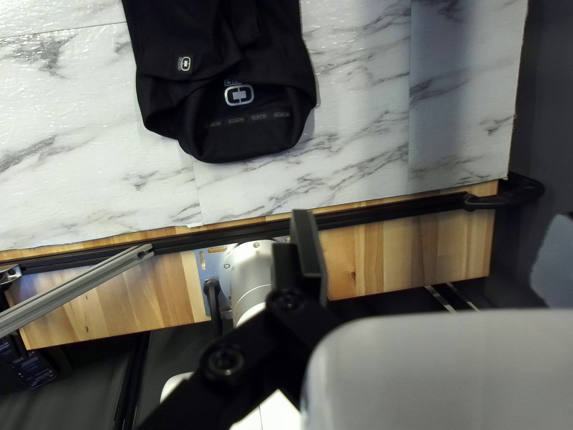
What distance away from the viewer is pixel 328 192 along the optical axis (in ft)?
2.02

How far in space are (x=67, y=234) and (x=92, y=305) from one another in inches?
5.02

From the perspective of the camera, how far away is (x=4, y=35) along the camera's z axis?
0.47 metres

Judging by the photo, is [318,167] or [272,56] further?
[318,167]

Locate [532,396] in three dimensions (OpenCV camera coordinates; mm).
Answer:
(36, 27, 65)

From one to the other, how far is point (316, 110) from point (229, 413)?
1.698 ft

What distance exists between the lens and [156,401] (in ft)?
3.22

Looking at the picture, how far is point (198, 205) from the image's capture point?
1.940 feet

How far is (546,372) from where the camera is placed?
2.72 inches

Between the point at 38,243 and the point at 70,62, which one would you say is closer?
the point at 70,62

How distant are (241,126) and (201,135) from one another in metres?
0.05

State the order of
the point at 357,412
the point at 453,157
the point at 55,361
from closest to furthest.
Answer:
the point at 357,412 < the point at 453,157 < the point at 55,361

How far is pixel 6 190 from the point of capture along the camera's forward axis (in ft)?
1.77

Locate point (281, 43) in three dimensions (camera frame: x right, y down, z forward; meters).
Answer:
(-0.006, -0.205, 0.505)

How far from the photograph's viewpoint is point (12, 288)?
0.59 m

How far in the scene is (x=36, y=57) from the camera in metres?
0.49

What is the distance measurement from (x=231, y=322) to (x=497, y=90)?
51.1 centimetres

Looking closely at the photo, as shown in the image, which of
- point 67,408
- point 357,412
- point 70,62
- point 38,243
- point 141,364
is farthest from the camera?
point 141,364

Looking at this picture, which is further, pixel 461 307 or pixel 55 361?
pixel 461 307

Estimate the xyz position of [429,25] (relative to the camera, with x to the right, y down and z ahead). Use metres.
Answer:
(0.181, -0.243, 0.554)

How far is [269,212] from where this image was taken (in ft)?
2.01

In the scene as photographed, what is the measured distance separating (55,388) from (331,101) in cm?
96.4

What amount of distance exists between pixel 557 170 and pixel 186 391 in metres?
0.67
